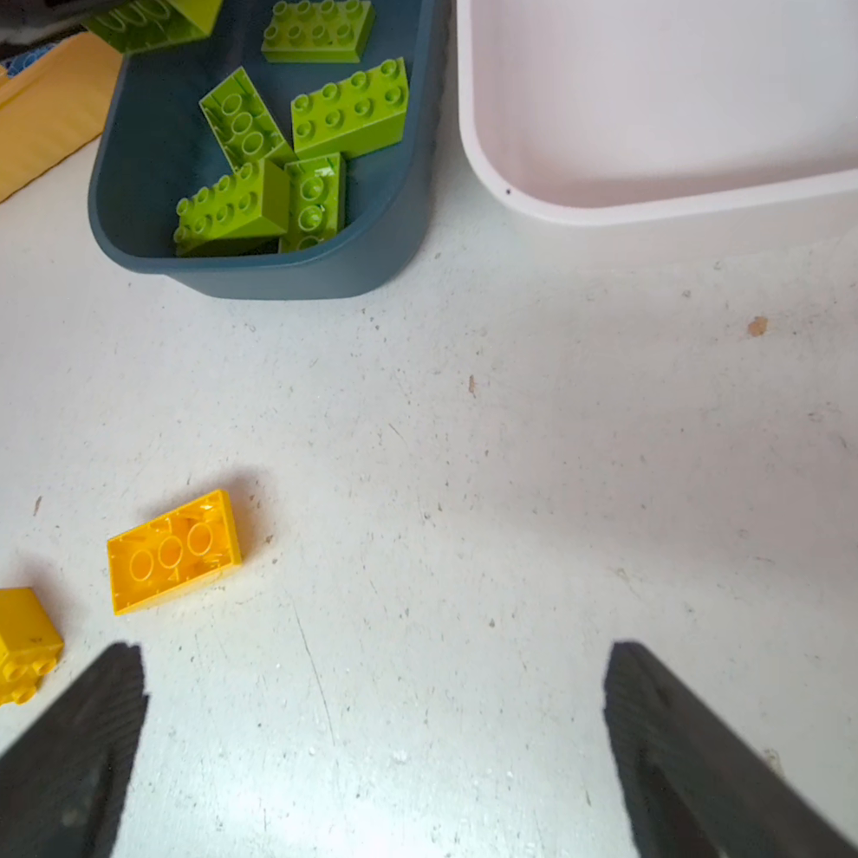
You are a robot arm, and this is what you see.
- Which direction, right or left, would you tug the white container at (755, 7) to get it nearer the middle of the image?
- left
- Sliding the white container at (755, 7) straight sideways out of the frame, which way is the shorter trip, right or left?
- right
